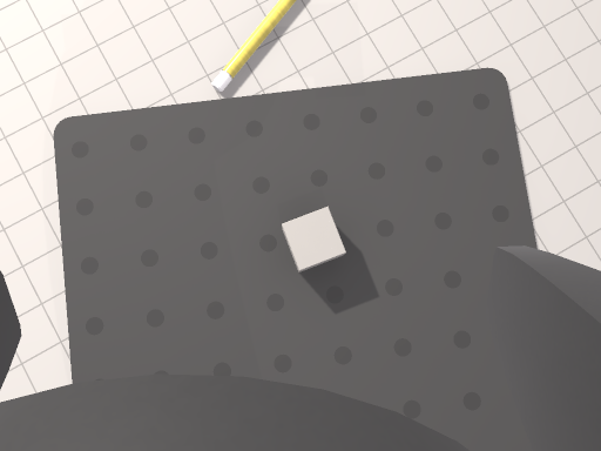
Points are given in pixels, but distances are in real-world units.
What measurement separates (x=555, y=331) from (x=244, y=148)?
0.920 feet

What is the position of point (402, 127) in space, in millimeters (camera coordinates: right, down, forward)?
(65, -62, 343)

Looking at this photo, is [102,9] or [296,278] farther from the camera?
[102,9]

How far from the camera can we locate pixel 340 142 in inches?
13.43

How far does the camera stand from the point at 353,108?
1.129 feet

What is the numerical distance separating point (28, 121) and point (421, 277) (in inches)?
10.47

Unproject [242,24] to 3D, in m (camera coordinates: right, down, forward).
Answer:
(-0.038, -0.131, 0.352)

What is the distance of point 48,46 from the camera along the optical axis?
0.35m

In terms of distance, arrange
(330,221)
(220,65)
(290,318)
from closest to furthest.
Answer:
(330,221)
(290,318)
(220,65)

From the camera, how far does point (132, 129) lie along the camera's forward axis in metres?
0.34

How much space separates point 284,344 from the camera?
325mm

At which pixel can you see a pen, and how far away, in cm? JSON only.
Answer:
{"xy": [251, 44], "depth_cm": 34.2}

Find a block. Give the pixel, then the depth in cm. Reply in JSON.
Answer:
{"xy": [313, 239], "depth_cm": 30.5}

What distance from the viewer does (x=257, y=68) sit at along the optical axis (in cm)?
34.9

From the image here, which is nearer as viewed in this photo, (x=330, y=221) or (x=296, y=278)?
(x=330, y=221)

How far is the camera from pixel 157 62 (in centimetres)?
34.8

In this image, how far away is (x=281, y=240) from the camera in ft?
1.09

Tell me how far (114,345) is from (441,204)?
0.22m
